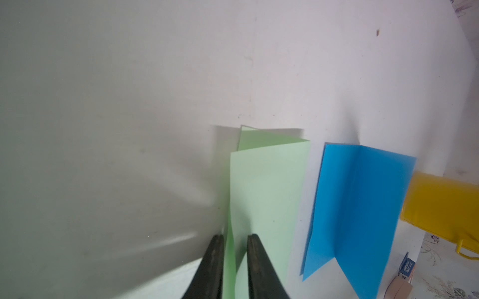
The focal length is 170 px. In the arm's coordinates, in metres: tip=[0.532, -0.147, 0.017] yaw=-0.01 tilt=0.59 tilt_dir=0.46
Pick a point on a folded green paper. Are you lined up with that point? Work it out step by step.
Folded green paper: at (270, 186)
Where the gripper would land: (236, 241)
Gap right in the image ≈ 0.026 m
Gap up in the image ≈ 0.025 m
Image right, in the arm's axes = (cos(yaw), sin(yaw)) = (cos(-0.01), sin(-0.01)) = (1.000, -0.010)
Image up, in the arm's axes = (-sin(yaw), cos(yaw)) = (0.010, 1.000)
Move = gap right × image right + gap up × image up = 0.026 × (1.000, -0.010) + 0.025 × (0.010, 1.000) = (0.026, 0.025) m
Target = tip + move = (0.532, -0.147) + (0.026, 0.025) = (0.558, -0.122) m
Distance to move = √(0.026² + 0.025²) = 0.036 m
Lined up (within 0.02 m)? 0.036 ≥ 0.02, so no
